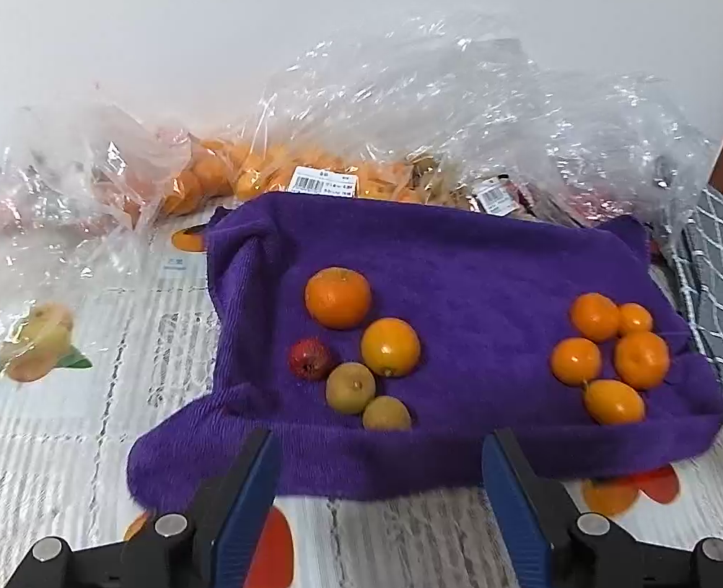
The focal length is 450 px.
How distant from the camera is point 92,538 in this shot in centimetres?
16.1

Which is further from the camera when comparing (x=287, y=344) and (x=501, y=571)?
(x=287, y=344)

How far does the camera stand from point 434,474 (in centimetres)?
20.1

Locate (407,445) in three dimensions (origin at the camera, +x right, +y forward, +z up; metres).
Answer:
(0.020, 0.192, -0.068)

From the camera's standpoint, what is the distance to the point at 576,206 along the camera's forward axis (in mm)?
401

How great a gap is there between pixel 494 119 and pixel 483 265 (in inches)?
6.11

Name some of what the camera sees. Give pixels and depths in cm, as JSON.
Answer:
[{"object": "fruit-print cloth", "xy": [29, 474], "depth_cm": 17.6}, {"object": "small red fruit", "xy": [308, 358], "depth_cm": 24.1}, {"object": "purple towel", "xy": [462, 257], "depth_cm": 36.0}]

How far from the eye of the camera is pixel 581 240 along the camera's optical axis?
365mm

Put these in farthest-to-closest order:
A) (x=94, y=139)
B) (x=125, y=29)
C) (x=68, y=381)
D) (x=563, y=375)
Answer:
1. (x=125, y=29)
2. (x=94, y=139)
3. (x=563, y=375)
4. (x=68, y=381)

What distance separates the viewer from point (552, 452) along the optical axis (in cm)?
20.3

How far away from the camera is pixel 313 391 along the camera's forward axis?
0.800 feet

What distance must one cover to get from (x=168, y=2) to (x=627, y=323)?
50.0cm

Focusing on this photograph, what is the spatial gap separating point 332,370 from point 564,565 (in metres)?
0.197

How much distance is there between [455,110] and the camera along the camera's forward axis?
1.318ft

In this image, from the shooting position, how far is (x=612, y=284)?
13.90 inches

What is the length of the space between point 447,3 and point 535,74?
0.117 meters

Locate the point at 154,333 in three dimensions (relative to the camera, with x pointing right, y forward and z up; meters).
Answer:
(-0.134, 0.264, -0.024)

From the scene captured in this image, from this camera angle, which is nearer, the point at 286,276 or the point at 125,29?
the point at 286,276
